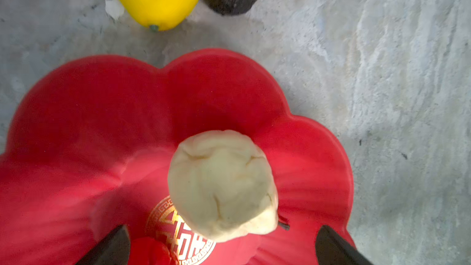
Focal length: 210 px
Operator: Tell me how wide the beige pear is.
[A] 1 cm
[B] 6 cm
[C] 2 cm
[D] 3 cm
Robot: [B] 6 cm
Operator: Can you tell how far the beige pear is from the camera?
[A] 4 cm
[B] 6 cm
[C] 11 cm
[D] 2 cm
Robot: [C] 11 cm
